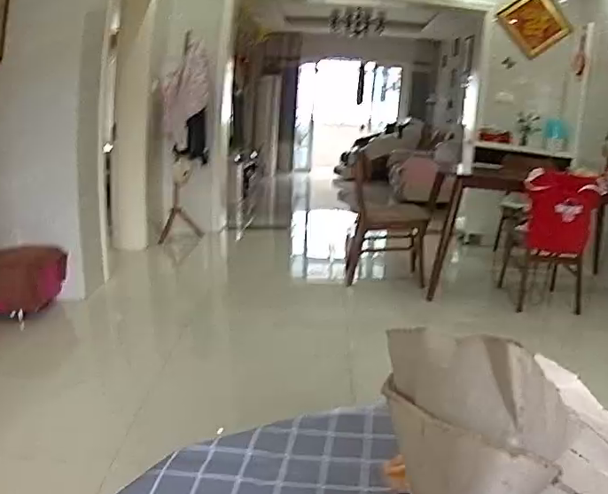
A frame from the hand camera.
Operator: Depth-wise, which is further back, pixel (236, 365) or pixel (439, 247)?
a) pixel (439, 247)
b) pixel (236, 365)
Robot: a)
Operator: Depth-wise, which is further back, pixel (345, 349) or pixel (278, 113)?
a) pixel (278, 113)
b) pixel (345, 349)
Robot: a)
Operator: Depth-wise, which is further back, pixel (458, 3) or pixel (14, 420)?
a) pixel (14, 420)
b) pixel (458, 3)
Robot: b)
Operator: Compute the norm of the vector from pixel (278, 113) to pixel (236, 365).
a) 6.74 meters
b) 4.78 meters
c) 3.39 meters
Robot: c)
